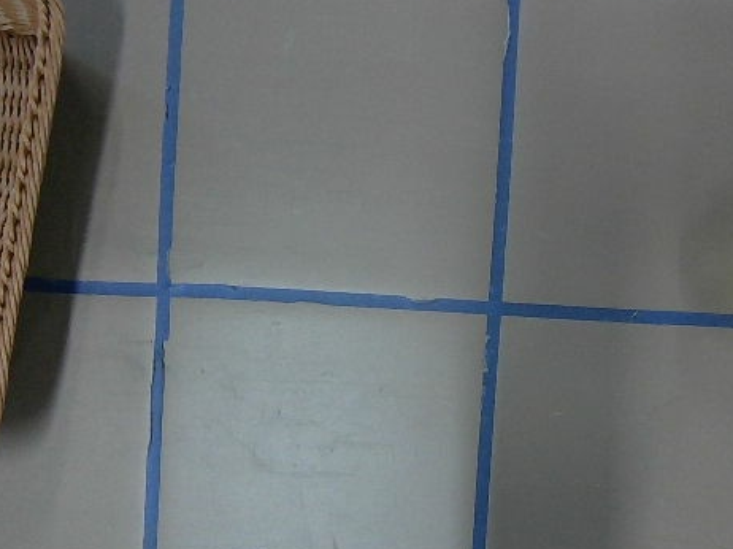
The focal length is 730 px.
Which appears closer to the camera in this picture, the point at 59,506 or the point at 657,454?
the point at 657,454

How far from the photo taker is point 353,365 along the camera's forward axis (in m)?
0.538

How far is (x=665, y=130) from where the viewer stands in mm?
518

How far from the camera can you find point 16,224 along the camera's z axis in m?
0.524

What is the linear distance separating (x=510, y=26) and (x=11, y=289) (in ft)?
1.285

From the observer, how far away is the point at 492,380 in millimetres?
528

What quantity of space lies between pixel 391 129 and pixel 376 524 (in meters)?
0.289

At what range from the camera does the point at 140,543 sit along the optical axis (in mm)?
551

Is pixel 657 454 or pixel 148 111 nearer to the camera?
pixel 657 454

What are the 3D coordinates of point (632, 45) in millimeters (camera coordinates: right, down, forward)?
(191, -165, 520)

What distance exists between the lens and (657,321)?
1.699 feet

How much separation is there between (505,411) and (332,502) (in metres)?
0.144

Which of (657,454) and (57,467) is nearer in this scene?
(657,454)

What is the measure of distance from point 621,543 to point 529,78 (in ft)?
1.135

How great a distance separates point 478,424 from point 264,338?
16.9cm

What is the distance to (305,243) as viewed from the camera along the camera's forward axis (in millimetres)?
542

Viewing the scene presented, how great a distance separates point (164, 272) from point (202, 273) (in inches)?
1.10

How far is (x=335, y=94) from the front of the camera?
0.541 m

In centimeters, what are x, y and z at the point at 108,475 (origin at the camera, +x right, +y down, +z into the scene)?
(-18.9, 14.8, 55.4)

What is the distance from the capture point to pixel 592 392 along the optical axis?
0.521 m

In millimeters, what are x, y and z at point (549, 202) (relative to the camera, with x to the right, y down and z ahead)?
(133, -52, 525)
